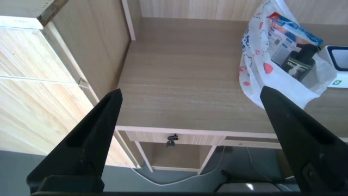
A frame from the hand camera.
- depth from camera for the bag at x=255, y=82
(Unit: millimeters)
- 460 millimeters
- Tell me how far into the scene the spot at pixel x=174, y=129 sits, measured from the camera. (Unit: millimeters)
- 438 millimeters
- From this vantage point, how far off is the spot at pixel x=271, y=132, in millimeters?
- 432 millimeters
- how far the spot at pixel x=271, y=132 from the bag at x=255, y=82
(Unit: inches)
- 5.1 inches
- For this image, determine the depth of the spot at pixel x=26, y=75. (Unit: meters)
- 0.368 meters
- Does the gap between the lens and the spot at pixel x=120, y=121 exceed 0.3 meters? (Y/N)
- Y
